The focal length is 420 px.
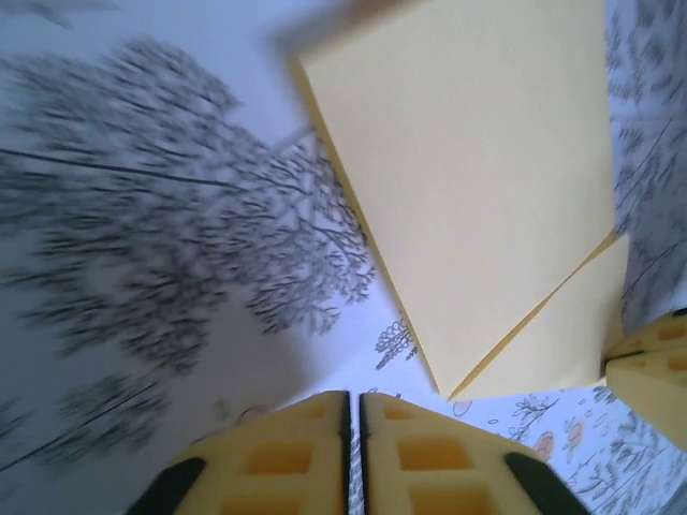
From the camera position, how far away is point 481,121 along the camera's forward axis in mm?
111

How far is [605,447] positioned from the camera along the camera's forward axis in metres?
0.211

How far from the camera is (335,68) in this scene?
0.087 meters

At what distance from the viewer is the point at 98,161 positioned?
0.226ft

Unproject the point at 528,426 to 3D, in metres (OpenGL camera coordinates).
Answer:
(0.072, -0.067, -0.164)

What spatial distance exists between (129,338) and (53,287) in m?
0.016

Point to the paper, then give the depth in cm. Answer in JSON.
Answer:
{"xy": [483, 193], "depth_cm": 11.8}

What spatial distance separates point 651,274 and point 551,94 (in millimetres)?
122

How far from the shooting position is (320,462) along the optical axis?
63mm

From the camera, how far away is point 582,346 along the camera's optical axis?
6.73 inches

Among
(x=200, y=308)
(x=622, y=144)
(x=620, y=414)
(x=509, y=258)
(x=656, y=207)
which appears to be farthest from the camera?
(x=620, y=414)

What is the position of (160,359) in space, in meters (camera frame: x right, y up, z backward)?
(-0.037, -0.020, -0.081)

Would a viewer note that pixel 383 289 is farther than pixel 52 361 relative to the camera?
Yes

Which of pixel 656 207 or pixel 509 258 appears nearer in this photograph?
pixel 509 258

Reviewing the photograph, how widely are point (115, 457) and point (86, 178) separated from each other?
5.3cm

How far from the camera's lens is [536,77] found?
12.0cm

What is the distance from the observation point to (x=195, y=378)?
0.086m

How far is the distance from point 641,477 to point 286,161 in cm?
29.4
